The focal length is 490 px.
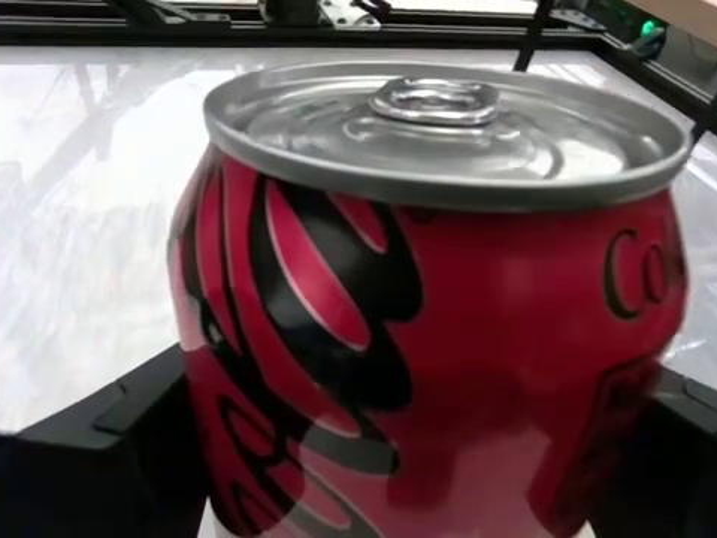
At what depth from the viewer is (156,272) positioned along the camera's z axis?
251 millimetres

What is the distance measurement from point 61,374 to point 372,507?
0.193 metres

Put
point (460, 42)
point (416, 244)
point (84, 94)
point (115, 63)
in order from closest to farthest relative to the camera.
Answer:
point (416, 244) → point (84, 94) → point (115, 63) → point (460, 42)

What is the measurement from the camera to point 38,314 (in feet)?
0.729

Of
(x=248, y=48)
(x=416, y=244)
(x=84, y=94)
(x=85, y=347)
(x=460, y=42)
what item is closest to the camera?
(x=416, y=244)

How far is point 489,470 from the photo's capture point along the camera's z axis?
0.058 metres

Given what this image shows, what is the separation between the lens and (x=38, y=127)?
0.332 m

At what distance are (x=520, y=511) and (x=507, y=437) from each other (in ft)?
0.044

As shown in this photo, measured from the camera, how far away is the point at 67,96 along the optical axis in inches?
14.53

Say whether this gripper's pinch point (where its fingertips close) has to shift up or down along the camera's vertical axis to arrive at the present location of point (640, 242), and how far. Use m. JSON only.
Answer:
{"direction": "up", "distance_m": 0.022}

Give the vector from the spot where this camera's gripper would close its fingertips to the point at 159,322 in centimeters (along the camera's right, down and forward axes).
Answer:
(-10.3, 0.7, 12.0)

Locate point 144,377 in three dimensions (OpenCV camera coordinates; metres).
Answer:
(-0.034, 0.017, 0.075)

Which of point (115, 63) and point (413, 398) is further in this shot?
point (115, 63)

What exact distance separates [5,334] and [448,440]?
23.2cm

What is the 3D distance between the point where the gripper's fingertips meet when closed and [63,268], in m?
0.210

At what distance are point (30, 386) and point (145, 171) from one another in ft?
0.539

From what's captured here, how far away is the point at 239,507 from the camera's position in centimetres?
7.0

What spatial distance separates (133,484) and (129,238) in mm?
235

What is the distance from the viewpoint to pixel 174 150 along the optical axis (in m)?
0.336

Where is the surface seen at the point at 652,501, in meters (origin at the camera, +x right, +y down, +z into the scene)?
(0.043, 0.034, 0.072)

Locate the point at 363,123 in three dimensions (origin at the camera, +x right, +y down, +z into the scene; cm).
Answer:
(0.1, -2.2, 7.2)

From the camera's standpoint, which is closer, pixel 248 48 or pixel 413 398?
pixel 413 398

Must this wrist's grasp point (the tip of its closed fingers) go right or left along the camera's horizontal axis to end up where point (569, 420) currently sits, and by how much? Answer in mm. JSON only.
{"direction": "right", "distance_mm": 19}

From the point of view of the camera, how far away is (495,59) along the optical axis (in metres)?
0.537

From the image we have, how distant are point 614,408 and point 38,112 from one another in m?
0.413

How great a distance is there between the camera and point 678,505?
0.067m
